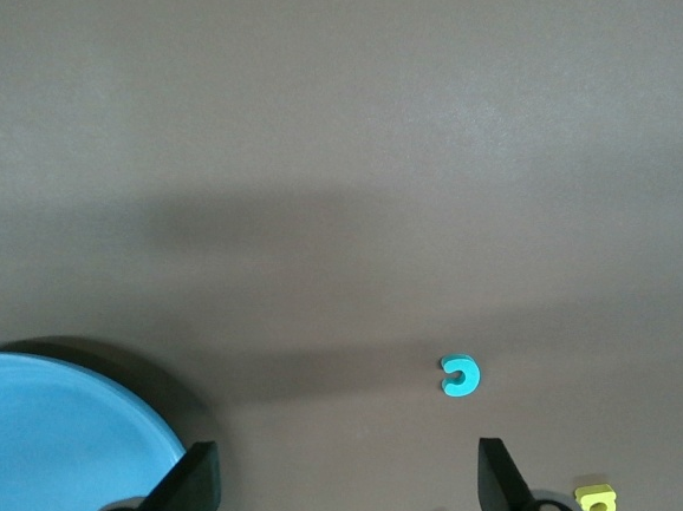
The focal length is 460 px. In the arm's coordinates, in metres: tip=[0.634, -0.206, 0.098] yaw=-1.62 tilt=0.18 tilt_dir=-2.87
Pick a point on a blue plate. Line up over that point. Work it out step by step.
Blue plate: pixel (69, 452)
Going straight down, the gripper lands at: (351, 338)
Error right in the image ~ -0.170 m
Error up in the image ~ -0.062 m
Image right, in the arm's axes = (cos(yaw), sin(yaw)) = (cos(-1.62), sin(-1.62)) = (-0.049, -0.999)
Image up, in the arm's axes = (-sin(yaw), cos(yaw)) = (0.999, -0.049)
Move = error right * image right + error up * image up = -0.170 * (-0.049, -0.999) + (-0.062) * (0.999, -0.049) = (-0.054, 0.173) m
Target = tip + move = (0.634, -0.206) + (-0.054, 0.173) = (0.580, -0.033) m
Length of the move = sqrt((-0.054)**2 + 0.173**2) = 0.181 m
Lined up to begin with (within 0.02 m)? 0.181 >= 0.02, so no
